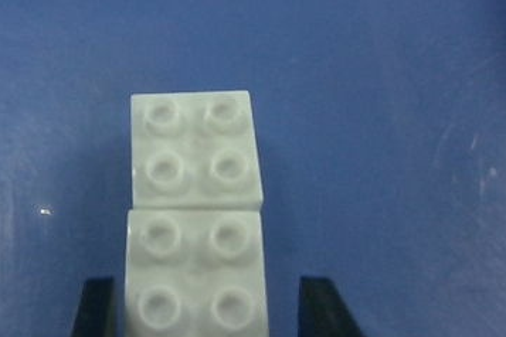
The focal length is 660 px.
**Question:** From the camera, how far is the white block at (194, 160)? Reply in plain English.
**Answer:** About 6.6 inches.

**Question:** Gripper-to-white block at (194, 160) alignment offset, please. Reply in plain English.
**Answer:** I'd say 0.1 inches to the left and 1.4 inches up.

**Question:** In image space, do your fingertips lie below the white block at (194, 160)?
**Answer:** Yes.

